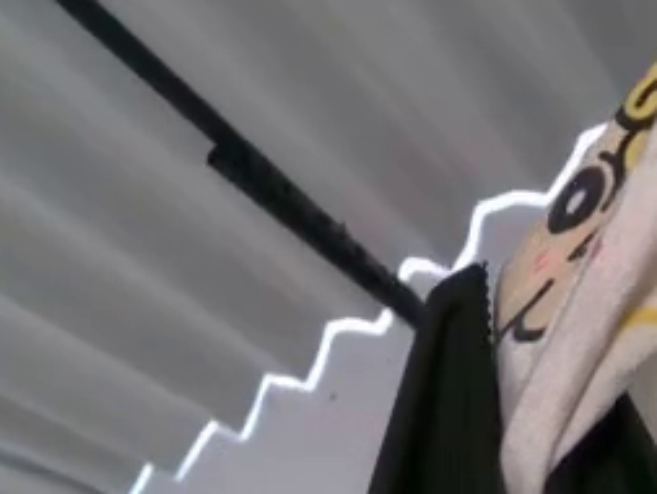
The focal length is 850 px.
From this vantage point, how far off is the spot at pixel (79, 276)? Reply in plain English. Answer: The depth of the spot at pixel (79, 276) is 4.8 feet.
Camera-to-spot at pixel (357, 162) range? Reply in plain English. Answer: Relative to the camera, the spot at pixel (357, 162) sits at a depth of 4.7 feet.
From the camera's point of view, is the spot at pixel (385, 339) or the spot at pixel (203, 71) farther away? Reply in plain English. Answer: Between the spot at pixel (203, 71) and the spot at pixel (385, 339), the more distant from the lens is the spot at pixel (385, 339).
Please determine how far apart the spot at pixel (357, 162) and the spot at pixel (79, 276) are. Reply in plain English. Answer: Measured point to point, the spot at pixel (357, 162) and the spot at pixel (79, 276) are 1.6 feet apart.
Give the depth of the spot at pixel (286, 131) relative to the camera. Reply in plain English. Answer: The spot at pixel (286, 131) lies at roughly 4.5 feet from the camera.
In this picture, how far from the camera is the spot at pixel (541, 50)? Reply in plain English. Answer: The spot at pixel (541, 50) appears at a camera distance of 4.5 feet.
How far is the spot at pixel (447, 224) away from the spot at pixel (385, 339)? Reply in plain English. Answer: A string stretched from the spot at pixel (447, 224) to the spot at pixel (385, 339) would measure 0.8 feet.
